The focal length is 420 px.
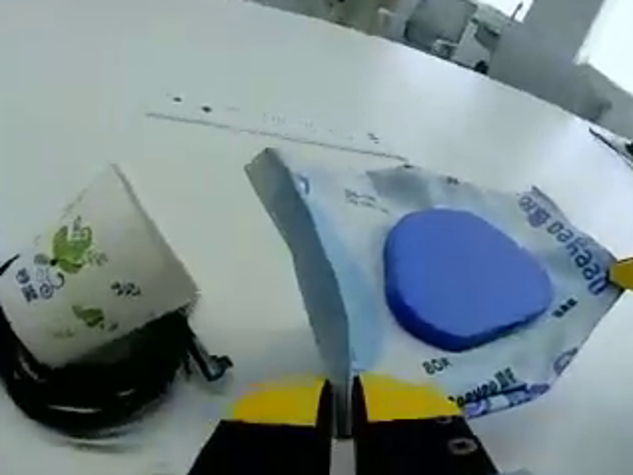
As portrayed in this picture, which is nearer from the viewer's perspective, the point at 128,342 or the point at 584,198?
the point at 128,342

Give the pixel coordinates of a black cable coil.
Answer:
(90,386)

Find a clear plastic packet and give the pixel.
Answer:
(530, 238)

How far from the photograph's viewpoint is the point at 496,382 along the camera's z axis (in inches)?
5.53

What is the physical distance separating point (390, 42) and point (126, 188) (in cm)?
96.0

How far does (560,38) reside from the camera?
2.30 metres

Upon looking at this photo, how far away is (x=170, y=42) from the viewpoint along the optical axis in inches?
20.25

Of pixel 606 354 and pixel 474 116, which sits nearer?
pixel 606 354

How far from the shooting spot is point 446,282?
16.2cm

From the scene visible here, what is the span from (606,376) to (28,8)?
0.87m

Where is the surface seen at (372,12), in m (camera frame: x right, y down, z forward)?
(0.441, -1.817, 3.056)

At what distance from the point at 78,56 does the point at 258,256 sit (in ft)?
1.15

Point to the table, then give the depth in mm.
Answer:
(50, 96), 333 mm

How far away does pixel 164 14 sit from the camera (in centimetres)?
60.1

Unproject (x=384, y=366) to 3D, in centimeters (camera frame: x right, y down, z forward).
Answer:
(2.1, 4.2, 12.9)

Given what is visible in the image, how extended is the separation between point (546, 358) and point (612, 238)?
1.699 feet

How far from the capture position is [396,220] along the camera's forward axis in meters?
0.18

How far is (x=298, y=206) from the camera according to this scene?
0.446 ft

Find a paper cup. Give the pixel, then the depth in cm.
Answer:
(100, 286), 15.1 cm

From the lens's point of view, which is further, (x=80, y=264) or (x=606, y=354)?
(x=606, y=354)

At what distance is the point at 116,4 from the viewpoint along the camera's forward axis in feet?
1.89
